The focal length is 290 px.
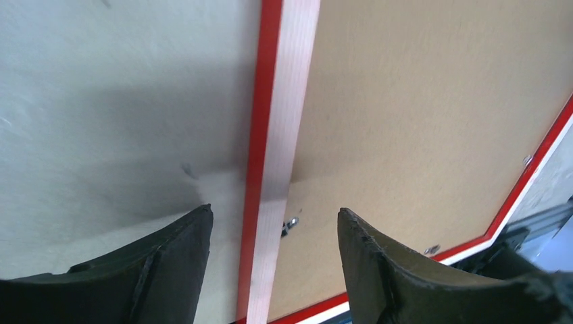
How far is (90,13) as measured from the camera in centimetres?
9.5

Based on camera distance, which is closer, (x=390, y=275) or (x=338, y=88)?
(x=390, y=275)

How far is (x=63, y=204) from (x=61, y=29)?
0.070 metres

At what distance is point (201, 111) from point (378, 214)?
0.547 ft

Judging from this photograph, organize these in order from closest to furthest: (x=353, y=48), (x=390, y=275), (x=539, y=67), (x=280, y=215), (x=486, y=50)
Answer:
1. (x=390, y=275)
2. (x=353, y=48)
3. (x=280, y=215)
4. (x=486, y=50)
5. (x=539, y=67)

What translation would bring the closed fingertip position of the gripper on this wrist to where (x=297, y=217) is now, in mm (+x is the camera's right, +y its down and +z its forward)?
(12, 11, 43)

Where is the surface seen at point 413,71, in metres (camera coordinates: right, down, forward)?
(0.074, -0.056, 0.174)

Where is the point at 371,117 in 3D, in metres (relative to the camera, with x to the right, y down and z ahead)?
(0.049, -0.029, 0.177)

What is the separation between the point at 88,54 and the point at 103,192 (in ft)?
0.192

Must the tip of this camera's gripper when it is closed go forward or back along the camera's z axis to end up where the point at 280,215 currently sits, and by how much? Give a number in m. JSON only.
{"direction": "forward", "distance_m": 0.020}

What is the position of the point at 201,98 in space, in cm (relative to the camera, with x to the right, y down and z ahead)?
(-3.9, -2.9, 12.5)

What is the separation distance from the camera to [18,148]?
104 mm

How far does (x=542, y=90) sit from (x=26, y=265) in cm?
38.5

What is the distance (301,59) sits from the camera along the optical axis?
0.124m

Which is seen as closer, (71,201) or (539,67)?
(71,201)

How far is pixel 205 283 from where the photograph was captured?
18.6 centimetres

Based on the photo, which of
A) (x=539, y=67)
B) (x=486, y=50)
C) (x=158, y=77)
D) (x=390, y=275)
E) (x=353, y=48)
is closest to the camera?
(x=390, y=275)

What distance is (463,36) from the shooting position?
179 millimetres

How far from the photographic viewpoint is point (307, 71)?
129mm

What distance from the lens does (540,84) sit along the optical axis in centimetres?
25.1

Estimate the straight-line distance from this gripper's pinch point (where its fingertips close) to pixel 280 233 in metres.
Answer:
0.033

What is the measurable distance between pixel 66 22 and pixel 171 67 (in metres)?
0.034

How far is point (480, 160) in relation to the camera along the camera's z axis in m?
0.273

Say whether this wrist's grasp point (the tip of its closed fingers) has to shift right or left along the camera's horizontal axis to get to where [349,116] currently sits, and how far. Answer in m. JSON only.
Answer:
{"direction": "right", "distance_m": 0.042}

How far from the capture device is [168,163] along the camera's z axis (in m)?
0.133

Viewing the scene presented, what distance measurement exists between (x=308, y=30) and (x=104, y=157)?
0.327 feet

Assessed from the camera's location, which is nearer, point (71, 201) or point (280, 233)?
point (71, 201)
